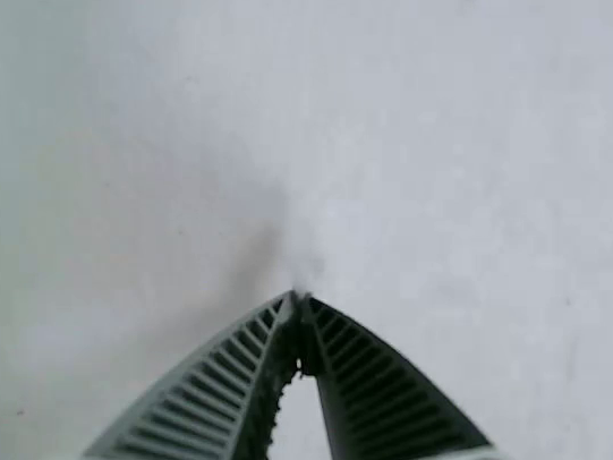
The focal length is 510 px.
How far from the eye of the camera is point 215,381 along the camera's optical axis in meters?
0.099

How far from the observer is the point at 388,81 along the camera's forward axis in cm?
12.9

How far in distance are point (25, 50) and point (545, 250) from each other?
14.3cm

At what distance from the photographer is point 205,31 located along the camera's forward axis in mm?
128

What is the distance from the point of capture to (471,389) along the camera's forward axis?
0.139 m

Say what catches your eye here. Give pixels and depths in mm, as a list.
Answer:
- worktop (442,116): 128 mm

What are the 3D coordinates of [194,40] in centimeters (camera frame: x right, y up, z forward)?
(-2.8, 4.8, 12.9)

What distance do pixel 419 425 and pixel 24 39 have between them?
0.130 metres

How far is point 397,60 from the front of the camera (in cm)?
12.8

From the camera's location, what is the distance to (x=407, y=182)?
131 mm

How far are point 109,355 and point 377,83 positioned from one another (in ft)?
0.327

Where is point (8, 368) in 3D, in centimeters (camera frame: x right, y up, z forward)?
(-8.1, -3.7, 14.3)

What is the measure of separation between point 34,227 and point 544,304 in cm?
13.4

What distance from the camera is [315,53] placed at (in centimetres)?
12.9

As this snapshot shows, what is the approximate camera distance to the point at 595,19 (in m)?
0.126
